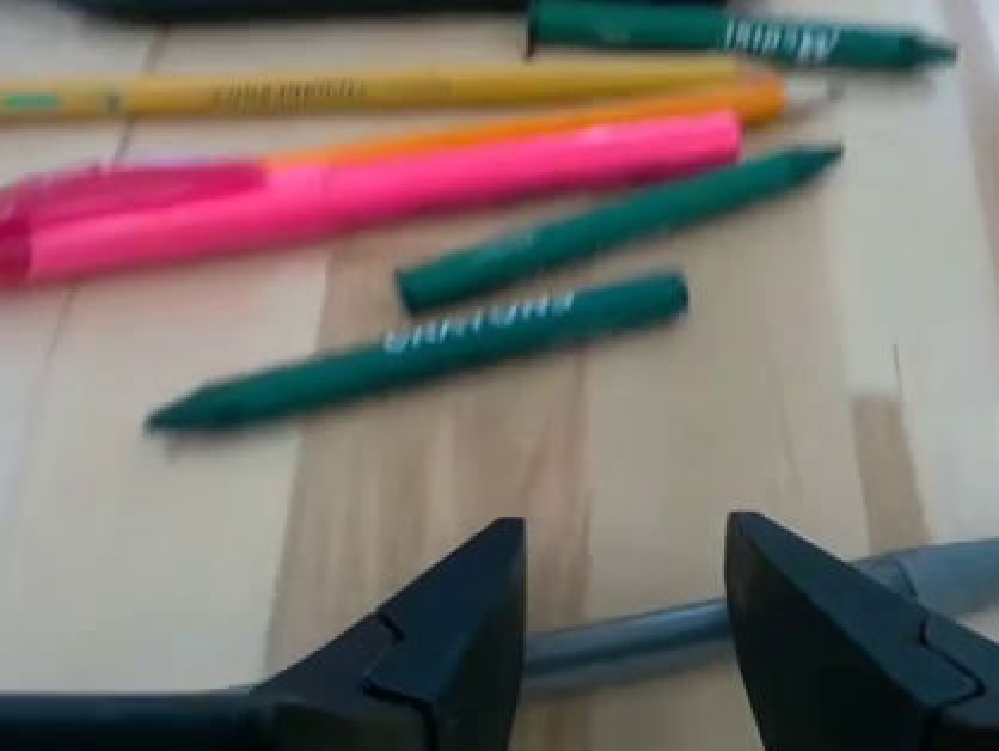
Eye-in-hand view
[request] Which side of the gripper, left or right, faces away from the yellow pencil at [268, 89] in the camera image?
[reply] right
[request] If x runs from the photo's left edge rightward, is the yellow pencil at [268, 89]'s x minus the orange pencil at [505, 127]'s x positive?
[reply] no
